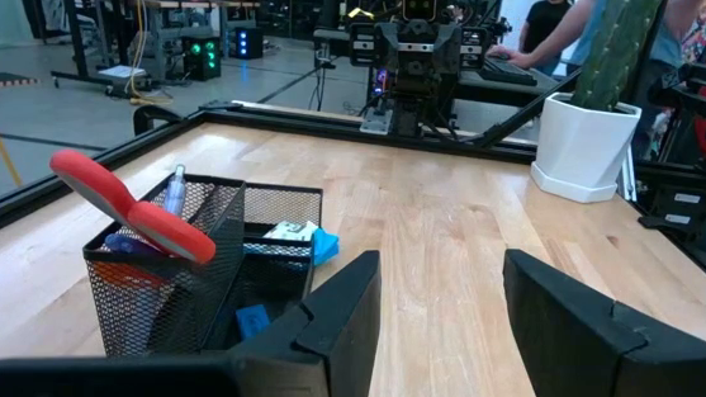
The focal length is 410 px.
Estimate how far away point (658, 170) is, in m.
0.75
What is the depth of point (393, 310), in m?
0.34
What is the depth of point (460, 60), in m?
0.56
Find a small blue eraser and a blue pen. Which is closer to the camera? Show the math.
Small blue eraser: pixel (252, 316), depth ≈ 29.9 cm
Blue pen: pixel (176, 187), depth ≈ 25.6 cm
Compare the depths: 25.6 < 29.9
Answer: blue pen
